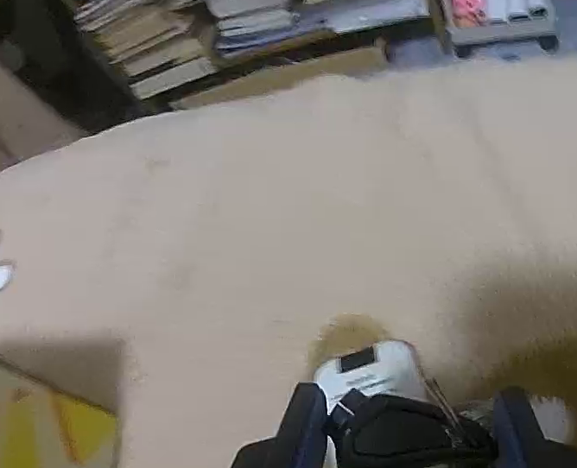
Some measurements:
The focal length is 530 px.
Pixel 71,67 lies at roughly 46.7 in from the camera.
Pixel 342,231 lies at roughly 10.1 in from the camera.
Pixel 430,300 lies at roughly 8.4 in from the camera.
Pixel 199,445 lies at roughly 8.9 in from the camera.
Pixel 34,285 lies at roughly 13.9 in from the camera.
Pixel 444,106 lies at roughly 10.9 in from the camera.
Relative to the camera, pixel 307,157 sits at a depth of 11.8 in.
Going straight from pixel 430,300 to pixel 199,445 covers 4.8 in.
